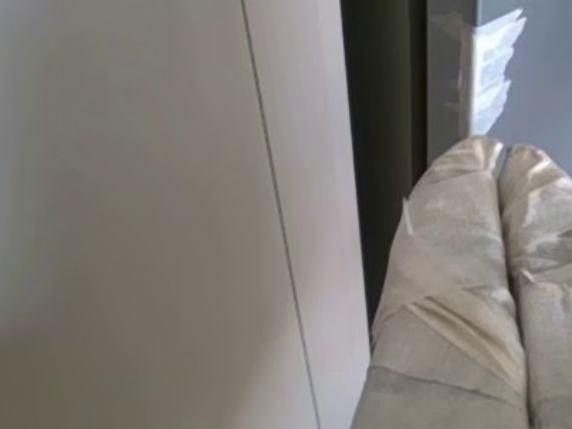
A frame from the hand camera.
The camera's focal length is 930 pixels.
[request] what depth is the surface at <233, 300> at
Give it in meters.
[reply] It's 0.710 m away.
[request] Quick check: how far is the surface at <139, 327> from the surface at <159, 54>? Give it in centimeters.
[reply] Best guess: 21.4 cm.
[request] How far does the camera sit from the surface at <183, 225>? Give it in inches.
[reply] Its depth is about 24.7 in.
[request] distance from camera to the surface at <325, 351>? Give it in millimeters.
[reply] I'd estimate 846 mm.
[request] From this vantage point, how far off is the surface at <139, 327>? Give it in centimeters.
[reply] 66.2 cm or so.
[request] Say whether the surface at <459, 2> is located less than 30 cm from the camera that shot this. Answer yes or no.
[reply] No
